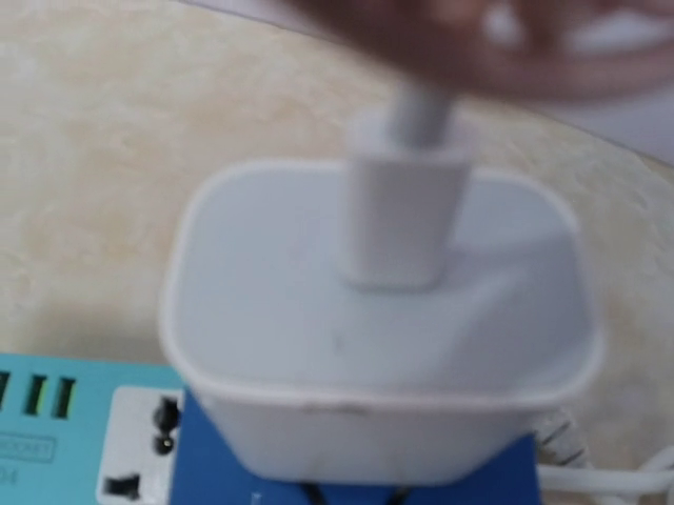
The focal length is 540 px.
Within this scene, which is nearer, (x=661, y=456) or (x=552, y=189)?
(x=661, y=456)

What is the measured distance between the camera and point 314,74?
258 mm

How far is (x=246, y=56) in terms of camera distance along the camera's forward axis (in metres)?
0.263

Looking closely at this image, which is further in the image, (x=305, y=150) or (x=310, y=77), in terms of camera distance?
(x=310, y=77)

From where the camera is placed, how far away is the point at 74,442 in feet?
0.446

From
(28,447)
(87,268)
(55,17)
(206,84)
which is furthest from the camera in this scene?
(55,17)

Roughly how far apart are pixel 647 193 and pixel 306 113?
0.166m

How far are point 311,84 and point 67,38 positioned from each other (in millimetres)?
141

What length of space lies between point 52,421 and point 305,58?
20.4 cm

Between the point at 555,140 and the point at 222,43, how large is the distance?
0.175 m

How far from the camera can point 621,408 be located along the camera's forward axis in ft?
0.595

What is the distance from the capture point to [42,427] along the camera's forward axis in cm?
13.8

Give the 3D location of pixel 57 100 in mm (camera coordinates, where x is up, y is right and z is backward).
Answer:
(75, -135, -243)

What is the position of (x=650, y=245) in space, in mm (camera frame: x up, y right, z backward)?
(3, 142, -219)

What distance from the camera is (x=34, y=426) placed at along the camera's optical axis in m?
0.137

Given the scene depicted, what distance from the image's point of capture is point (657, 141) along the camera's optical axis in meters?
0.236

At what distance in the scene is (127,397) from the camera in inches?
5.66

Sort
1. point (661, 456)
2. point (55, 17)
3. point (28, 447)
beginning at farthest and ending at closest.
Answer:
point (55, 17) → point (661, 456) → point (28, 447)

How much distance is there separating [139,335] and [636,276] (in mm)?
202

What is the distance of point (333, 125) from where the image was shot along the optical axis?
0.241m

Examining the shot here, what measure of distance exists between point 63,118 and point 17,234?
0.214 ft

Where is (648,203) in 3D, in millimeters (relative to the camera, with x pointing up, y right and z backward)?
(23, 149, -231)

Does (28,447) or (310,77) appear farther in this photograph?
(310,77)
